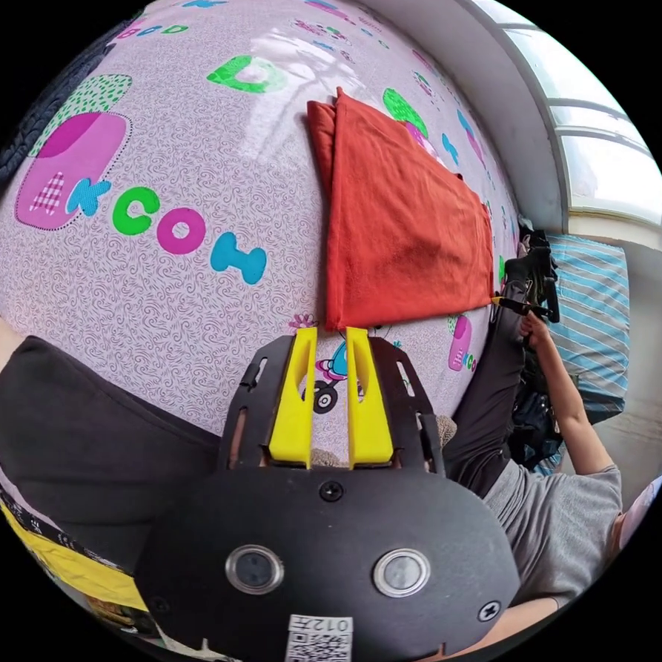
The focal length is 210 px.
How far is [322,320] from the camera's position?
21.1cm

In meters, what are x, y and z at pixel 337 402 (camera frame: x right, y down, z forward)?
(0.008, 0.086, 0.241)

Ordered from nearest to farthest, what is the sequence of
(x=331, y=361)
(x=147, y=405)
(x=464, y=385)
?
(x=147, y=405) < (x=331, y=361) < (x=464, y=385)

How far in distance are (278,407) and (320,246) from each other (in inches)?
6.61

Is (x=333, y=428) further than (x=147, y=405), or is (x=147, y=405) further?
(x=333, y=428)

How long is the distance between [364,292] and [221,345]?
0.522 ft

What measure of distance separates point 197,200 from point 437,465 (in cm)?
21.8

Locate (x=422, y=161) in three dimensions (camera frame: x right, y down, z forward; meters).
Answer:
(0.160, -0.292, 0.271)

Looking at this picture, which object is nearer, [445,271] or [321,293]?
[321,293]

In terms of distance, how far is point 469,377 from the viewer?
20.45 inches

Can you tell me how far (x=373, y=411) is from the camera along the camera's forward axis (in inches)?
2.97

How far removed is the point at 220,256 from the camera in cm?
14.7

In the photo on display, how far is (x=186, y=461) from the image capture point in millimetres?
131

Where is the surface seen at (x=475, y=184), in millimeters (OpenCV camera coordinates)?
(451, -454, 458)

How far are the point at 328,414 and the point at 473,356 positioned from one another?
1.620 ft

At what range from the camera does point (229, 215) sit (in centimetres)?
14.3

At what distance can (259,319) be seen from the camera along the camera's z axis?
0.577 ft

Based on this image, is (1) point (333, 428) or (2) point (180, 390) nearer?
(2) point (180, 390)

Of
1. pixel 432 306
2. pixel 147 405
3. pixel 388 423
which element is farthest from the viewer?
pixel 432 306

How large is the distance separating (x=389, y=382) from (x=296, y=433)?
0.045m

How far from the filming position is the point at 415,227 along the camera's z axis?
275 mm

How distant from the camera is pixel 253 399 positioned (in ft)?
0.253

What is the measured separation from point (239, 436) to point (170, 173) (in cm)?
19.7
